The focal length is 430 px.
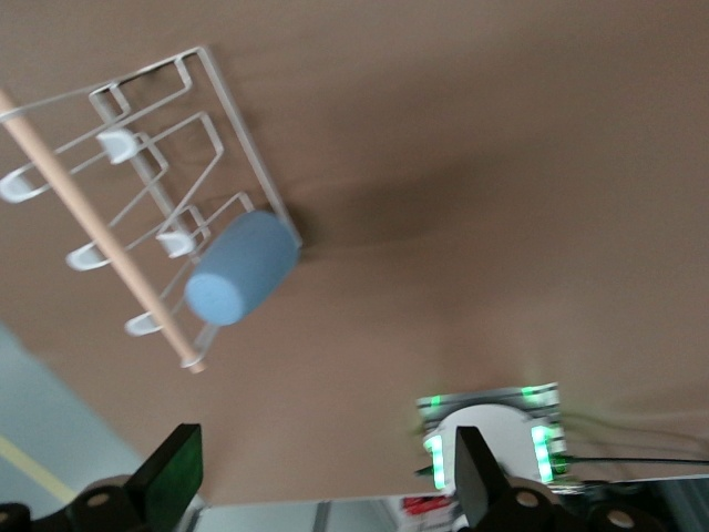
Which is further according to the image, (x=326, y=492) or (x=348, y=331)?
(x=326, y=492)

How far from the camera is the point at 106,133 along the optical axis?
0.29m

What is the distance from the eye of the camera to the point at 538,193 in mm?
427

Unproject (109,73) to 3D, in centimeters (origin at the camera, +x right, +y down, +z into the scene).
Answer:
(-24.0, -19.0, 41.1)

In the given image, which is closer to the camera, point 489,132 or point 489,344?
point 489,132

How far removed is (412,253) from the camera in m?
0.49

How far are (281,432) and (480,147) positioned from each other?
55.6 centimetres

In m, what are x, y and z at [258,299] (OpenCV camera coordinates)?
(-0.088, 0.026, 0.381)

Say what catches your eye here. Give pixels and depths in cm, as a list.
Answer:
- cup (242, 269): 37.1 cm
- rack (167, 165): 46.0 cm

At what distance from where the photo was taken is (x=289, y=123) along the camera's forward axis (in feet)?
1.37

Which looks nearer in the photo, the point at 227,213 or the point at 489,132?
the point at 489,132

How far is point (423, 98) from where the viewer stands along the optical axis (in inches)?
15.33

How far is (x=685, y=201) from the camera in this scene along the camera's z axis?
414 millimetres

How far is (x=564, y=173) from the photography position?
41.3 cm

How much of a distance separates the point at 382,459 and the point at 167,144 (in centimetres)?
58.5

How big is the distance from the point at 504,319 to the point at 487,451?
42.0 centimetres

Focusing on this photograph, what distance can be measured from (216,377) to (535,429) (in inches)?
18.71

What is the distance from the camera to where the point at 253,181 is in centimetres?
45.8
